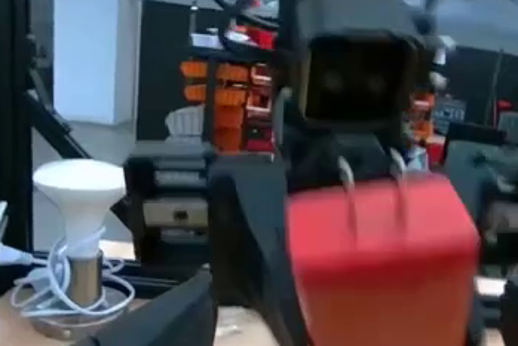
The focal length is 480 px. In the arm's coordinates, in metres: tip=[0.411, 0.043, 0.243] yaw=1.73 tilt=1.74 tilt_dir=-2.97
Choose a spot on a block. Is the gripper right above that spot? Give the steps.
Block: pixel (382, 276)
Going straight down, the gripper lands at: (357, 294)
Offset right in the image ≈ 0.006 m
Offset up in the image ≈ 0.006 m
Image right, in the arm's axes = (cos(yaw), sin(yaw)) = (cos(1.73), sin(1.73)) = (-0.159, 0.987)
Image up, in the arm's axes = (-sin(yaw), cos(yaw)) = (-0.987, -0.159)
Move = offset right × image right + offset up × image up = 0.006 × (-0.159, 0.987) + 0.006 × (-0.987, -0.159) = (-0.007, 0.005) m
New position = tip + move = (0.411, 0.043) + (-0.007, 0.005) = (0.404, 0.048) m
Length of the move = √((-0.007)² + 0.005²) = 0.009 m
Lined up (within 0.02 m)? 0.009 < 0.02, so yes
